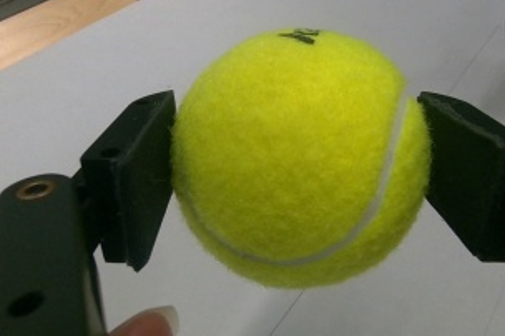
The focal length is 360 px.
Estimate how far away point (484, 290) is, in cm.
21.6
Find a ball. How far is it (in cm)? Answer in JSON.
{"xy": [298, 155], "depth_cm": 5.9}
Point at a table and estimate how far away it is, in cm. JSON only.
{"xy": [27, 115], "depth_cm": 27.1}
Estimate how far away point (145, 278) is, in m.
0.206
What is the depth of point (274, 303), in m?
0.203
